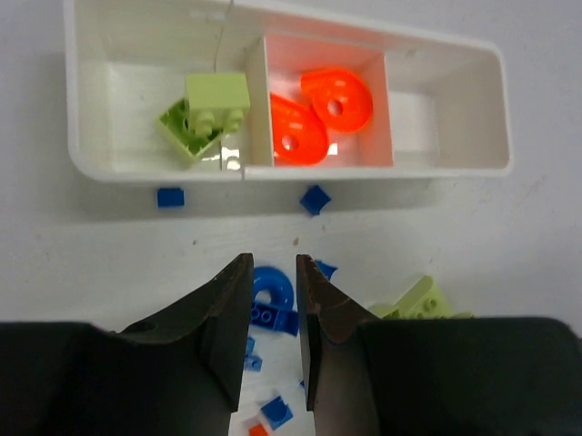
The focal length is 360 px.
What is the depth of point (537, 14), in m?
0.37
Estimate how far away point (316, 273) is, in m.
0.12
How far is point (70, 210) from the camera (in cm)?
20.5
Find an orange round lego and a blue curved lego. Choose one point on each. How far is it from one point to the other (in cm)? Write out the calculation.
Orange round lego: pixel (340, 97), depth ≈ 24.9 cm
Blue curved lego: pixel (269, 317), depth ≈ 22.4 cm
Gap in the image plane ≈ 15.5 cm
Depth gap = 24.9 - 22.4 = 2.5 cm
Straight-line distance = sqrt(gap in the image plane^2 + depth gap^2) = sqrt(15.5^2 + 2.5^2) = 15.7 cm
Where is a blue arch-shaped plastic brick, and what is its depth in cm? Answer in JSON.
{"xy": [271, 281], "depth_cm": 23.5}
